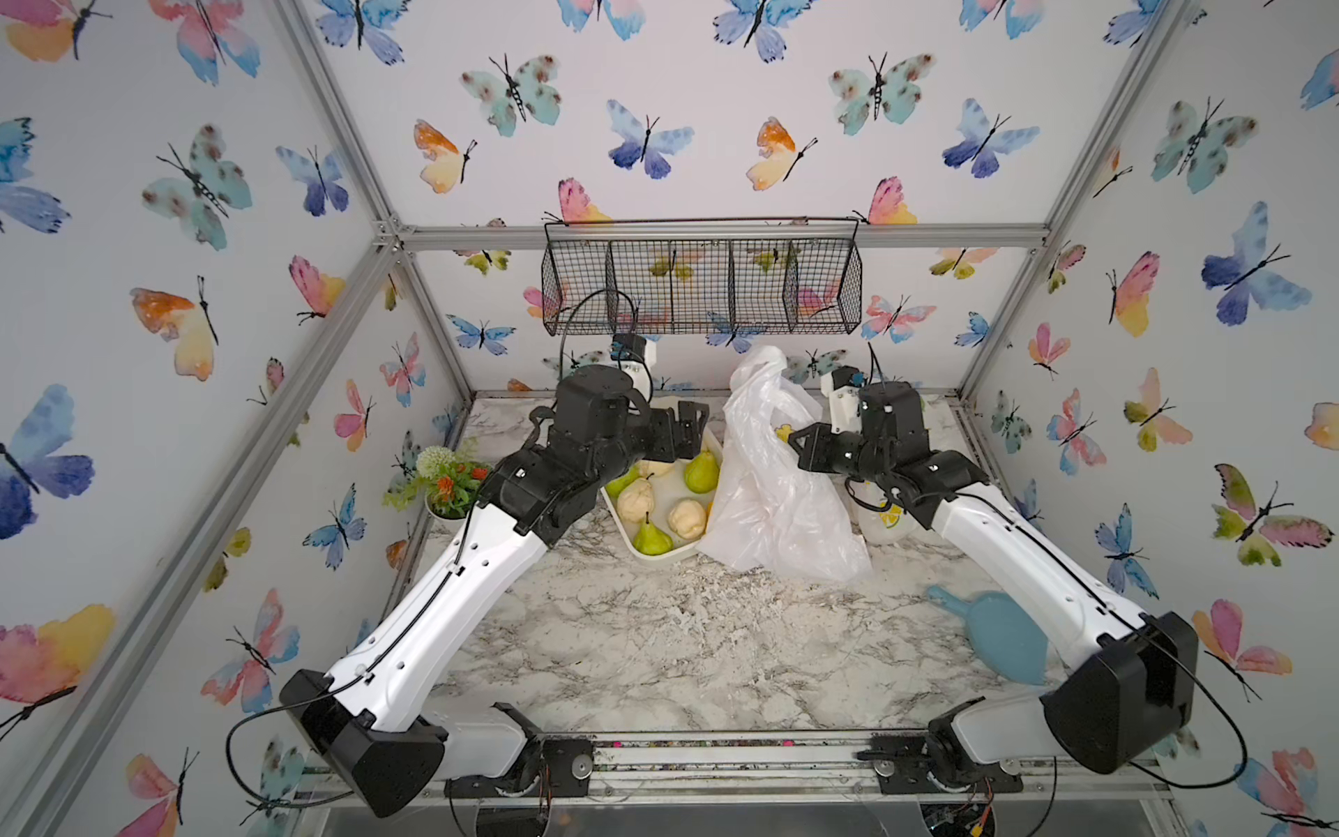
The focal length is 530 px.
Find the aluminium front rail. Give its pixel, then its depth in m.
(683, 766), 0.766 m
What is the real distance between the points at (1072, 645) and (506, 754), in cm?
59.7
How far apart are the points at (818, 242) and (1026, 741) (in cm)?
79.0
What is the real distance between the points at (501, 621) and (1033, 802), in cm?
83.5
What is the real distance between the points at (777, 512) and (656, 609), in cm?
28.7
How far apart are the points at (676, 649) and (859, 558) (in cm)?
33.2
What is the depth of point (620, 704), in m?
0.814
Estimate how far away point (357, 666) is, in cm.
39.7
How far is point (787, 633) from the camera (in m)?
0.880
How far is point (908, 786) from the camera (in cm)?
73.6
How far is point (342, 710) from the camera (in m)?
0.384
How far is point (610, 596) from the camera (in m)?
0.923
